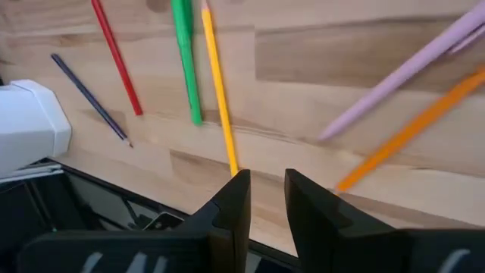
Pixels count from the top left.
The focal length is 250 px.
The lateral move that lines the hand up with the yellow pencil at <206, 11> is 4.4 cm to the left.
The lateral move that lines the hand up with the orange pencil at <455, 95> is 11.4 cm to the right.
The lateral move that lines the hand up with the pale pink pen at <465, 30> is 10.9 cm to the right.
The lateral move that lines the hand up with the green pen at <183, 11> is 6.6 cm to the left.
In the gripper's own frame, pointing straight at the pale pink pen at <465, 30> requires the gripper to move up.
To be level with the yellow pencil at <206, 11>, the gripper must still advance 13.2 cm.
